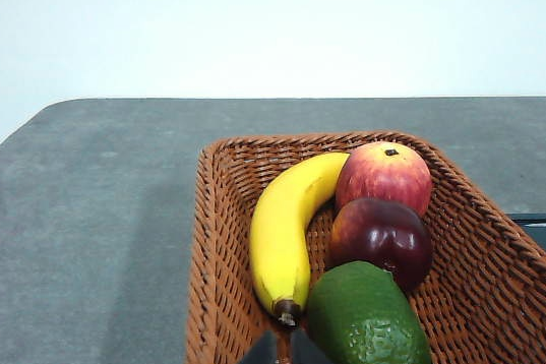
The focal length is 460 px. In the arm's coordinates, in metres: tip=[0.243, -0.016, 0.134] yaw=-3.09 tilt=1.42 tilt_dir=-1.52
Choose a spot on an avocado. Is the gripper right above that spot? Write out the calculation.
Avocado: pixel (371, 332)
Where the gripper would land: below the image
Error right in the image: about 0.036 m
Error up in the image: about 0.062 m
Image right, in the arm's axes = (cos(yaw), sin(yaw)) = (cos(-3.09), sin(-3.09)) = (-0.999, -0.052)
Image up, in the arm's axes = (-sin(yaw), cos(yaw)) = (0.052, -0.999)
Move = error right * image right + error up * image up = 0.036 * (-0.999, -0.052) + 0.062 * (0.052, -0.999) = (-0.033, -0.064) m
Target = tip + move = (0.243, -0.016) + (-0.033, -0.064) = (0.210, -0.080) m
Distance to move = sqrt((-0.033)^2 + (-0.064)^2) = 0.072 m
Lined up (within 0.02 m)? 0.072 >= 0.02, so no
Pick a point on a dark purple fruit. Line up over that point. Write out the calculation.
Dark purple fruit: pixel (384, 240)
Where the gripper would land: below the image
Error right in the image: about 0.059 m
Error up in the image: about 0.146 m
Image right, in the arm's axes = (cos(yaw), sin(yaw)) = (cos(-3.09), sin(-3.09)) = (-0.999, -0.052)
Image up, in the arm's axes = (-sin(yaw), cos(yaw)) = (0.052, -0.999)
Move = error right * image right + error up * image up = 0.059 * (-0.999, -0.052) + 0.146 * (0.052, -0.999) = (-0.051, -0.149) m
Target = tip + move = (0.243, -0.016) + (-0.051, -0.149) = (0.192, -0.165) m
Distance to move = sqrt((-0.051)^2 + (-0.149)^2) = 0.157 m
Lined up already (within 0.02 m)? 0.157 >= 0.02, so no
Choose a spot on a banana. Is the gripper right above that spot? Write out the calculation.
Banana: pixel (285, 234)
Where the gripper would land: below the image
Error right in the image: about -0.001 m
Error up in the image: about 0.168 m
Image right, in the arm's axes = (cos(yaw), sin(yaw)) = (cos(-3.09), sin(-3.09)) = (-0.999, -0.052)
Image up, in the arm's axes = (-sin(yaw), cos(yaw)) = (0.052, -0.999)
Move = error right * image right + error up * image up = -0.001 * (-0.999, -0.052) + 0.168 * (0.052, -0.999) = (0.010, -0.168) m
Target = tip + move = (0.243, -0.016) + (0.010, -0.168) = (0.253, -0.184) m
Distance to move = sqrt(0.010^2 + (-0.168)^2) = 0.168 m
Lined up (within 0.02 m)? 0.168 >= 0.02, so no
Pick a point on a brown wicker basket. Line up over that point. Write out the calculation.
Brown wicker basket: pixel (218, 294)
Where the gripper would land: below the image
Error right in the image: about -0.034 m
Error up in the image: about 0.090 m
Image right, in the arm's axes = (cos(yaw), sin(yaw)) = (cos(-3.09), sin(-3.09)) = (-0.999, -0.052)
Image up, in the arm's axes = (-sin(yaw), cos(yaw)) = (0.052, -0.999)
Move = error right * image right + error up * image up = -0.034 * (-0.999, -0.052) + 0.090 * (0.052, -0.999) = (0.039, -0.088) m
Target = tip + move = (0.243, -0.016) + (0.039, -0.088) = (0.282, -0.104) m
Distance to move = sqrt(0.039^2 + (-0.088)^2) = 0.096 m
Lined up already (within 0.02 m)? 0.096 >= 0.02, so no
